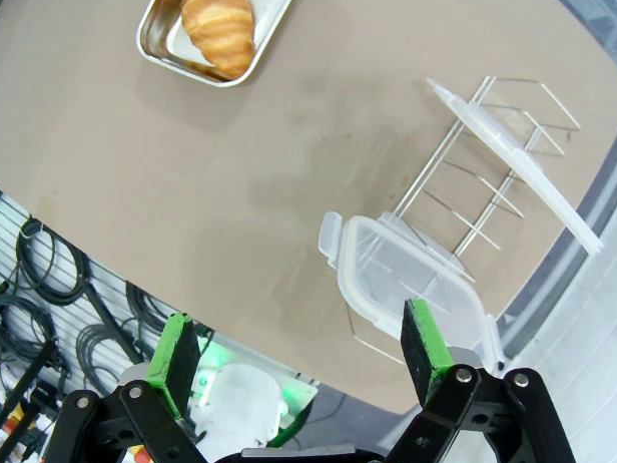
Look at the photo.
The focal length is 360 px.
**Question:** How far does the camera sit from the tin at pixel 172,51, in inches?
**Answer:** 13.5 inches

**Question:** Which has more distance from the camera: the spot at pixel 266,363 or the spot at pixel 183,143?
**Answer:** the spot at pixel 266,363

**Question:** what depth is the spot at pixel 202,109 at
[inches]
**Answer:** 14.4 inches

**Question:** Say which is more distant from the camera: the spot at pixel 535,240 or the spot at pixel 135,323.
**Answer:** the spot at pixel 135,323

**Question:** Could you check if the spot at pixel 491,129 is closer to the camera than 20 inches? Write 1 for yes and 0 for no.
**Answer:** 1

